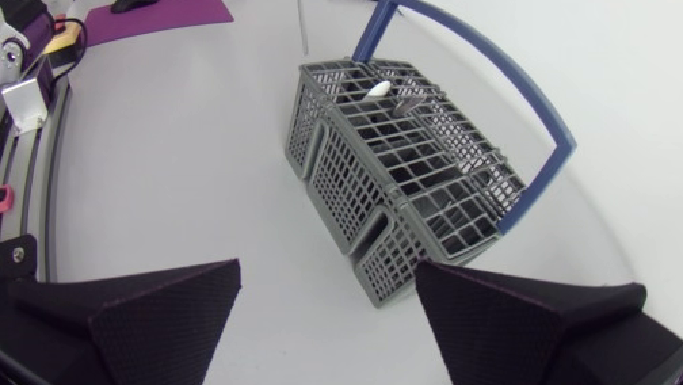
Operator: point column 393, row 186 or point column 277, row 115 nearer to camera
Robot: point column 393, row 186
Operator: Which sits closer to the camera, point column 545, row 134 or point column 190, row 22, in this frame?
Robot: point column 190, row 22
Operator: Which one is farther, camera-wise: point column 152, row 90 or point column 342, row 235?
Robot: point column 152, row 90
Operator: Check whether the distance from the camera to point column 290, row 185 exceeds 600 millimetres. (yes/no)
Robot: no
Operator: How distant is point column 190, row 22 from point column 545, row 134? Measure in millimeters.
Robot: 832 millimetres
